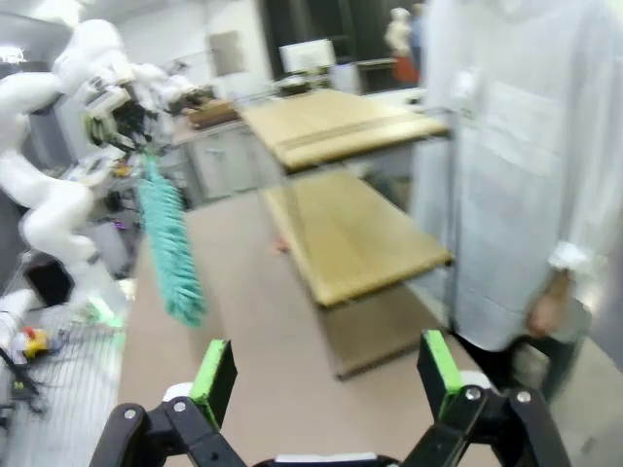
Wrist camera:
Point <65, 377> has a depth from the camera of 754mm.
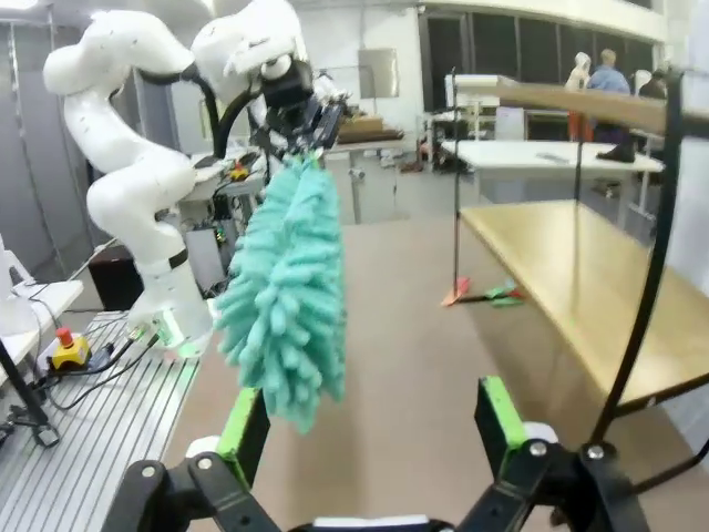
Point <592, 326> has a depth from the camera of 283mm.
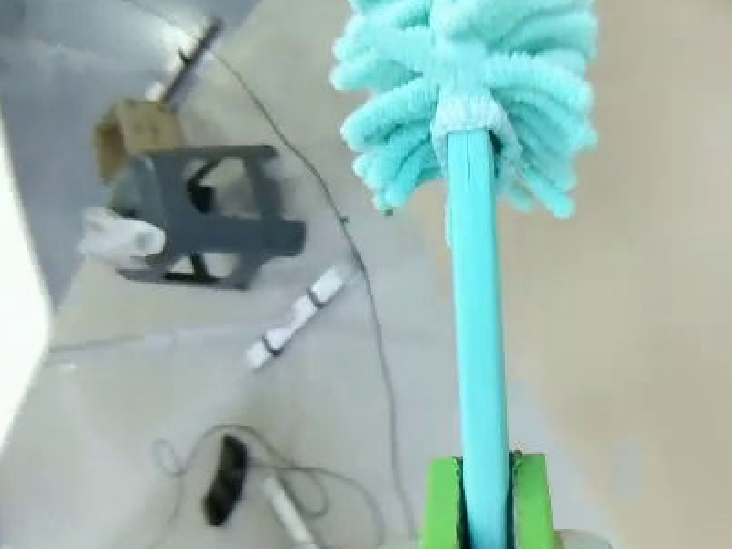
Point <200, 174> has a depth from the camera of 1912mm.
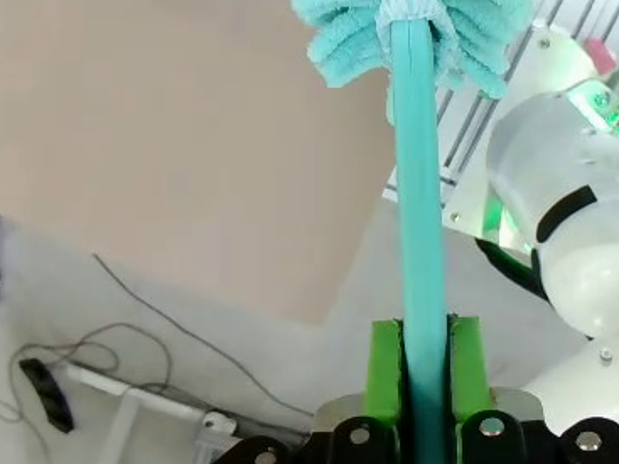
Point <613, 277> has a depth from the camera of 366mm.
